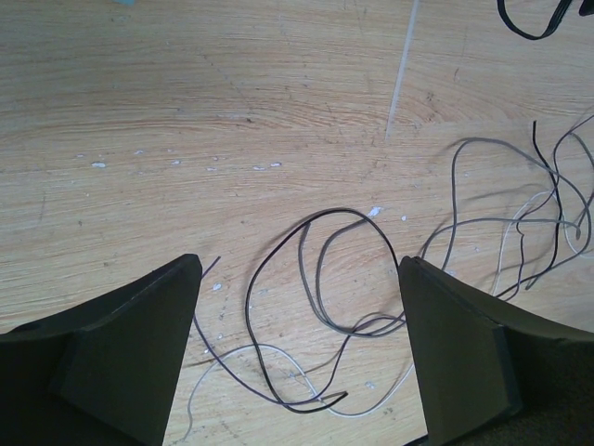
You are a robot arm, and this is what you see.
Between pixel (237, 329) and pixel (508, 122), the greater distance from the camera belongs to pixel (508, 122).
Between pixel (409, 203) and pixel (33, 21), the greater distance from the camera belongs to pixel (409, 203).
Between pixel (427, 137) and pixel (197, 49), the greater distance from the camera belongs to pixel (427, 137).
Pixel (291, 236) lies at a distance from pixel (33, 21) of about 23.5cm.
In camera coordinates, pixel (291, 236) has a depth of 31.5cm.
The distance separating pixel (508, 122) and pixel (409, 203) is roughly 16.3cm.
